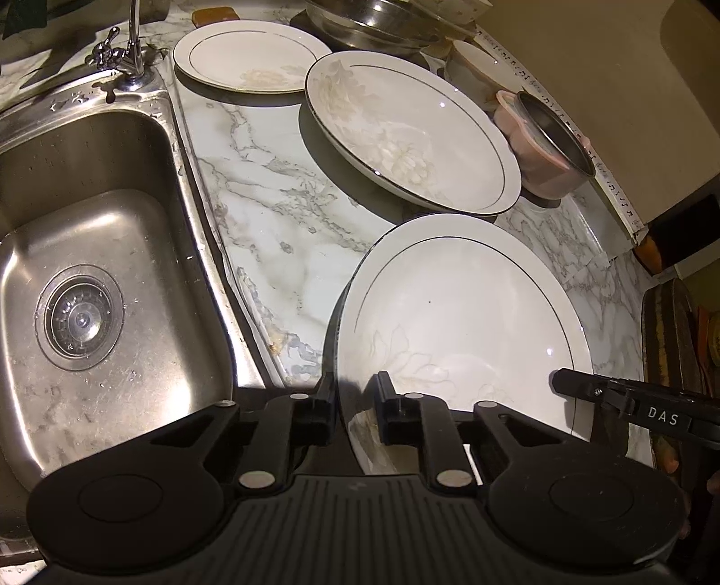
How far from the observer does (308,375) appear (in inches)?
6.72

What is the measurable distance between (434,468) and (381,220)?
0.611 feet

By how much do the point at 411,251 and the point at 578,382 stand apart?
0.14m

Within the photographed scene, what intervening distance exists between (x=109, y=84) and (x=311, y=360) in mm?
314

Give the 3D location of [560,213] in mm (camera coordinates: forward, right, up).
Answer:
(348, 246, 103)

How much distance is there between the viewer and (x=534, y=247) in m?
0.29

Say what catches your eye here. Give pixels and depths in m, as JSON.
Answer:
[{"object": "smaller plate", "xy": [248, 56], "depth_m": 0.247}, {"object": "steel sink", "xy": [90, 271], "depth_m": 0.270}, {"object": "large white plate", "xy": [463, 315], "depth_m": 0.213}]

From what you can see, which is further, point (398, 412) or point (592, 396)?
point (592, 396)

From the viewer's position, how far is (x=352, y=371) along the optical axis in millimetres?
149

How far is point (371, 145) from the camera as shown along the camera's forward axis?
245 millimetres

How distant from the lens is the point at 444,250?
0.677 ft

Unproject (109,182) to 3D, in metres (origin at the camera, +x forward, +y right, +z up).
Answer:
(0.272, -0.265, 0.125)

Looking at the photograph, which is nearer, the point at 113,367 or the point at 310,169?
the point at 310,169

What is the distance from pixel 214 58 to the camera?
231 millimetres

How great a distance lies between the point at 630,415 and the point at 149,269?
1.340 ft

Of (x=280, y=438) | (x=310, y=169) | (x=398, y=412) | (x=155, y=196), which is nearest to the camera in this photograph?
(x=280, y=438)

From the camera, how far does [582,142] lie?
1.078 feet

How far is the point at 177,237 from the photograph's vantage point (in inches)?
9.89
